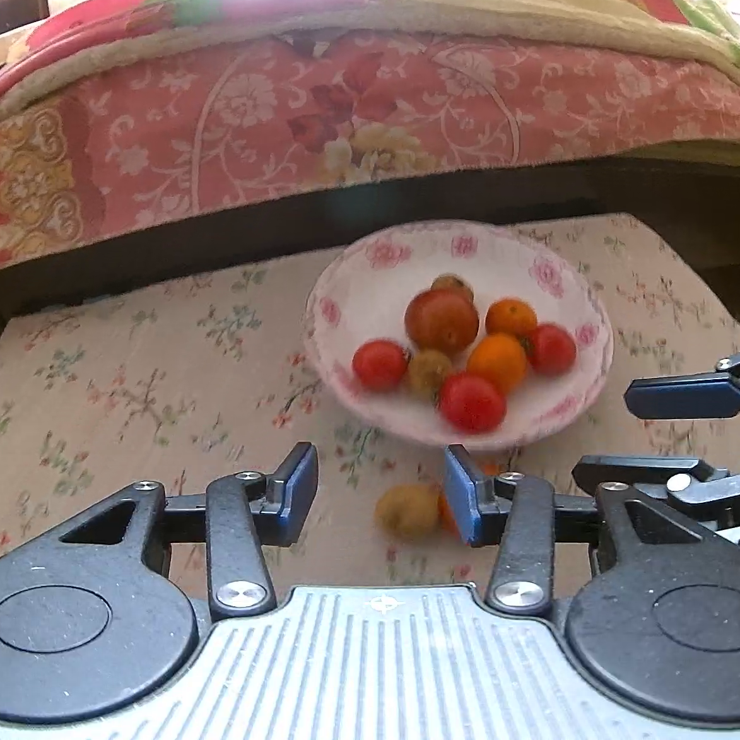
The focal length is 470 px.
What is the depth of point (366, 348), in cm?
24.9
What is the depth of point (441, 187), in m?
0.35
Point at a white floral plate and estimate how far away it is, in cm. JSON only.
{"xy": [358, 303], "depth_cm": 30.0}
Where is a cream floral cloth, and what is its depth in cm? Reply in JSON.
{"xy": [182, 382], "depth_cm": 27.2}
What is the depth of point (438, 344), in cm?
25.6
